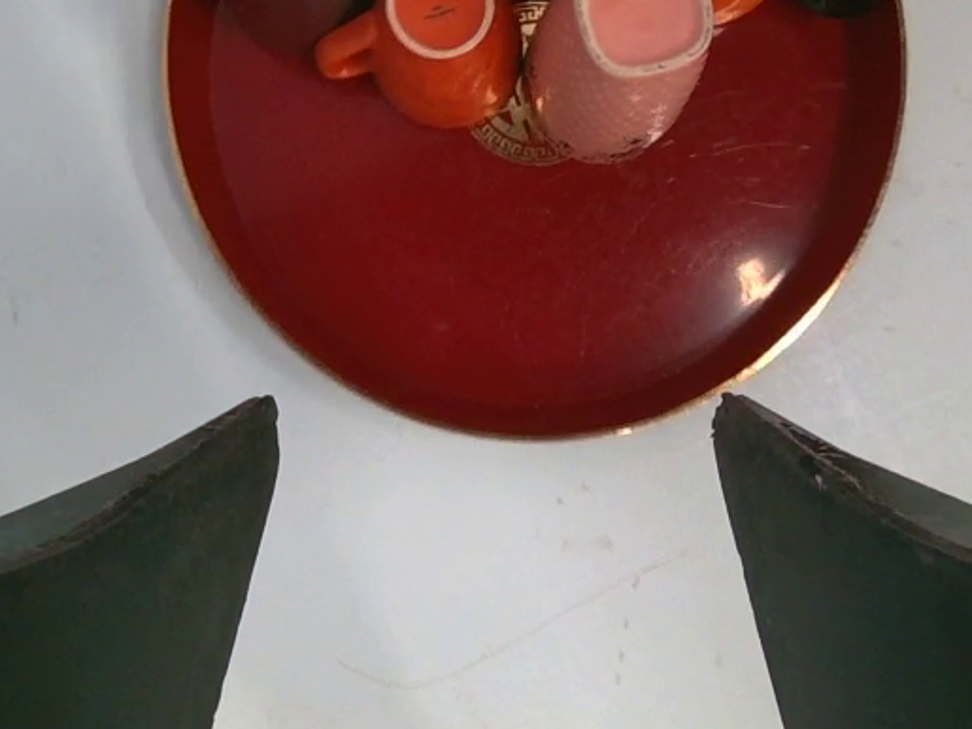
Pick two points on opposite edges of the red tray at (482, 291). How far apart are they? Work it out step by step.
True size ≈ 28.0 cm
Edges: (187, 183), (869, 222)
Size in the image = √((869 − 187)² + (222 − 183)²) = 683 px
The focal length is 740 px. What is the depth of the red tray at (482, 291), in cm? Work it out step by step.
Depth = focal length × true size ÷ size in the image = 740 × 28.0 ÷ 683 = 30.3 cm
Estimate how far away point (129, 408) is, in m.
0.322
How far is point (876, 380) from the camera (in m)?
0.328
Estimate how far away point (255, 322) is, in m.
0.322
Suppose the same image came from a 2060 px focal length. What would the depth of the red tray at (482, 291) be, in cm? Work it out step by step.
Depth = focal length × true size ÷ size in the image = 2060 × 28.0 ÷ 683 = 84.5 cm
